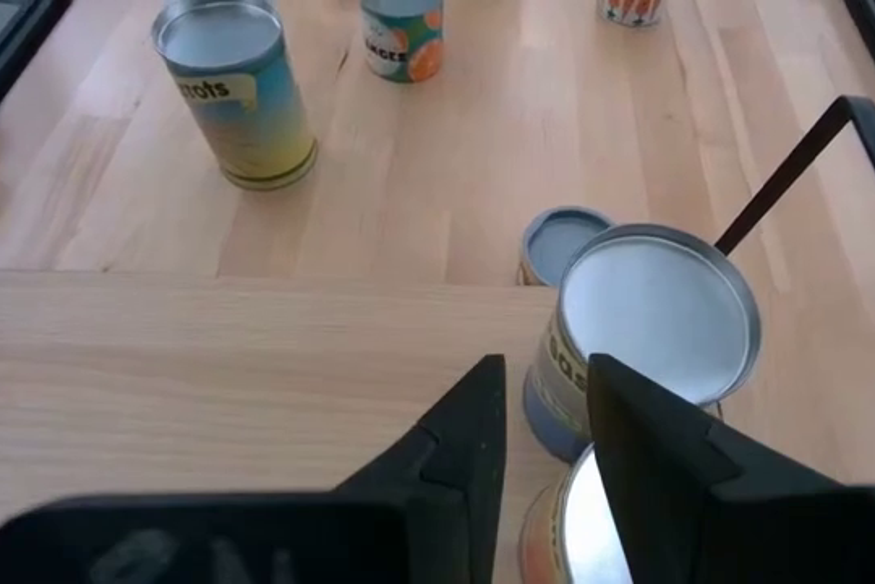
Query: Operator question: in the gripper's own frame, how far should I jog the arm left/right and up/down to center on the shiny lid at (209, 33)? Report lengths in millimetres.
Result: left by 173 mm; up by 87 mm
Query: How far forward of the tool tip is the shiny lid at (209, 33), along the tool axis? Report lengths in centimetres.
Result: roughly 22.6 cm
